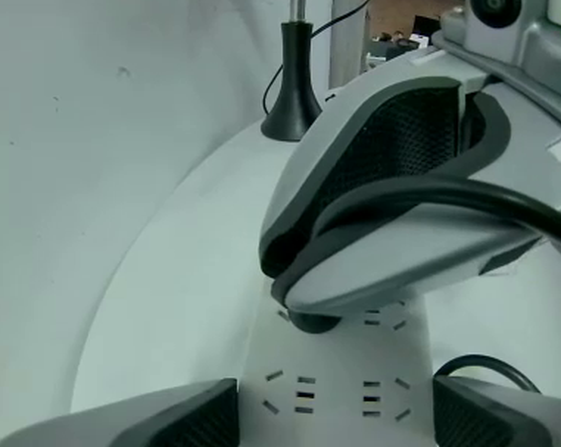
depth of pixel (156, 285): 15.5 cm
which nearer pixel (223, 256) or pixel (281, 330): pixel (281, 330)
depth difference (pixel (152, 147) farther than pixel (228, 338)): 8.3 cm
Distance (pixel (228, 338), pixel (281, 330)): 4.0 cm
pixel (156, 285) distance from pixel (152, 147): 12.4 cm
pixel (461, 368) observed depth: 8.2 cm
pixel (418, 100) depth estimate: 7.0 cm
